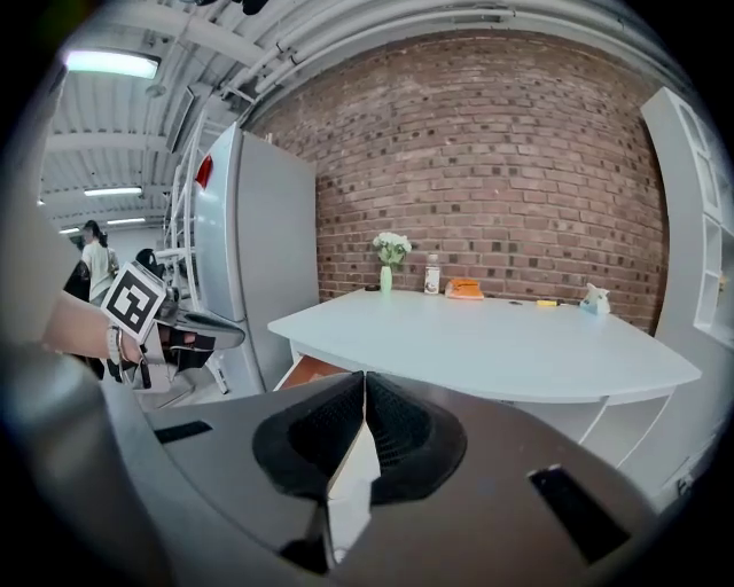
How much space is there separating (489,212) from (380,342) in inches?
28.69

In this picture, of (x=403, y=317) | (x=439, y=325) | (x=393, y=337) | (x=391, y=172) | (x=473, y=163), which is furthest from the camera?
(x=391, y=172)

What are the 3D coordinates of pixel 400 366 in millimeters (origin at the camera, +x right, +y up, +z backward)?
(55, -125, -274)

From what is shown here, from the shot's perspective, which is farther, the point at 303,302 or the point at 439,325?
the point at 303,302

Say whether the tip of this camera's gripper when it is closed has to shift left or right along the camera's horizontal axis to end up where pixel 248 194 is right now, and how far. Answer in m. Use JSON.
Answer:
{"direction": "left", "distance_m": 0.480}

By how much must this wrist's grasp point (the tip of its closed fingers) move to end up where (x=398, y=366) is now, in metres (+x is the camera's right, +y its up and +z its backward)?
(0.058, -0.072, -0.167)

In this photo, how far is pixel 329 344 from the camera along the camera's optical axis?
35.0 centimetres

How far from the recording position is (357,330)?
416 mm

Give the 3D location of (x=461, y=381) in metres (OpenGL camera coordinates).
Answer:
(0.140, -0.135, -0.225)

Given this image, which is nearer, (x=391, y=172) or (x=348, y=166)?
(x=391, y=172)

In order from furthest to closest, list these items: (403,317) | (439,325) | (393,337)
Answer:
(403,317), (439,325), (393,337)

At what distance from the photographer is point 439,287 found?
0.79 meters

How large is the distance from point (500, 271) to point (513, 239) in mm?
152

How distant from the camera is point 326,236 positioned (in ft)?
3.41

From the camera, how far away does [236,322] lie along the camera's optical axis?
592 millimetres

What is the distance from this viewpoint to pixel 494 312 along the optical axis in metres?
0.50

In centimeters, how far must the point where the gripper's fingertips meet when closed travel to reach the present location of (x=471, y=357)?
27.3

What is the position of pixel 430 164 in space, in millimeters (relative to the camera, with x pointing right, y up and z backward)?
(298, 604, -690)

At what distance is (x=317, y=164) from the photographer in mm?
968

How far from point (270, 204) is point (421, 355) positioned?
2.736 feet

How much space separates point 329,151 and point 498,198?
989 mm

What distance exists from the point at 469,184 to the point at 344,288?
861 millimetres

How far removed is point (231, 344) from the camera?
206 millimetres

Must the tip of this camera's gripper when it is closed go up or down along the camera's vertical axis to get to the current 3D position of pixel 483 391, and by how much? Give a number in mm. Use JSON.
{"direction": "down", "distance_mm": 90}

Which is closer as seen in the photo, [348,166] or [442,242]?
[442,242]

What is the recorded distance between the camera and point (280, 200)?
0.72 metres

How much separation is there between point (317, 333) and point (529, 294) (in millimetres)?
872
